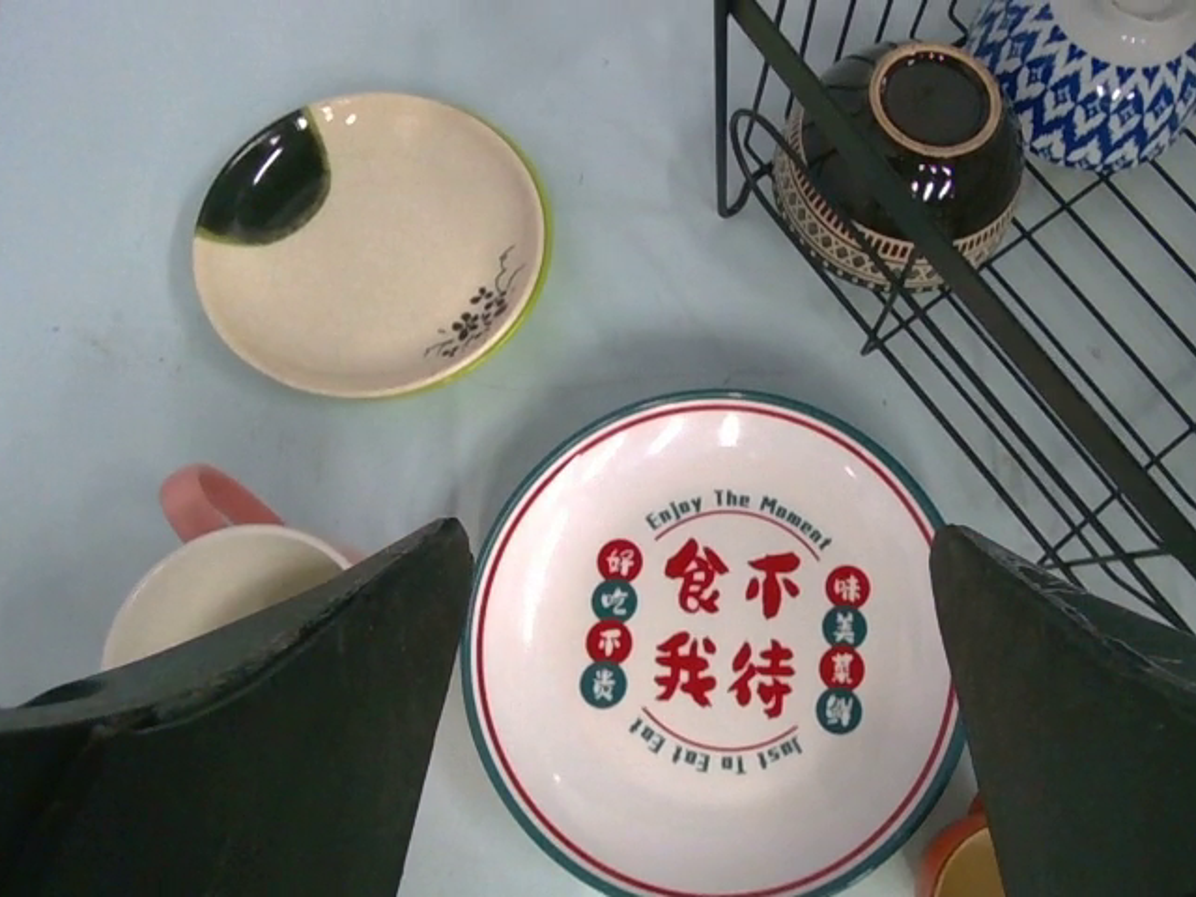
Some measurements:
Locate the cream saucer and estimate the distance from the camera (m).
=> (372, 243), 0.373 m
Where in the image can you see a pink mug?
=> (215, 572)
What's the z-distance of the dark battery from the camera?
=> I can't tell, because I don't see any dark battery.
